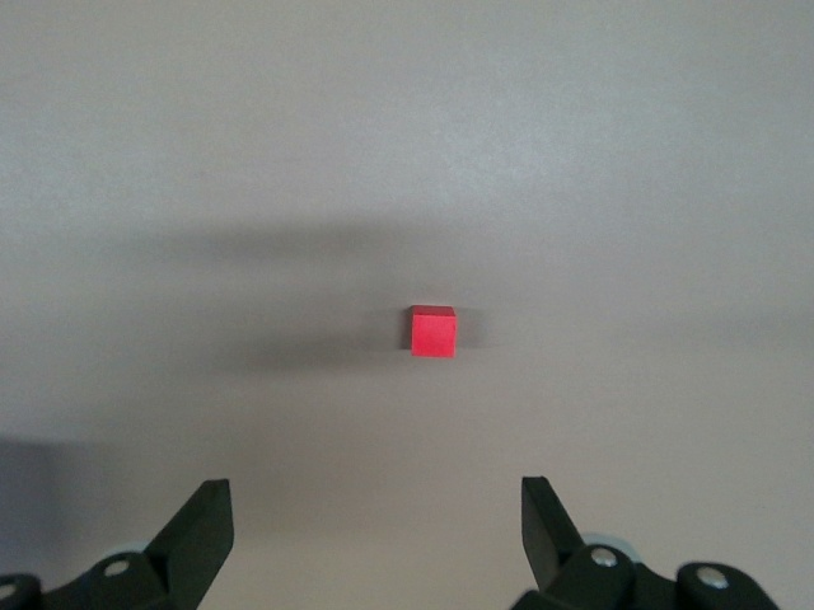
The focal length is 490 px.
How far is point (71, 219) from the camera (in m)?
0.410
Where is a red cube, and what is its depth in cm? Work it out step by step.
Position in the image: (434, 323)
Edges: (434, 306), (434, 356)
Span in pixels = 356 - 306 = 50 px
Real span ~ 4.1 cm
Depth = focal length * real span / span in pixels = 490 * 4.1 / 50 = 40.2 cm
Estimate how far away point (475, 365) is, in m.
0.440
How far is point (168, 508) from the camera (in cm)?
47.3
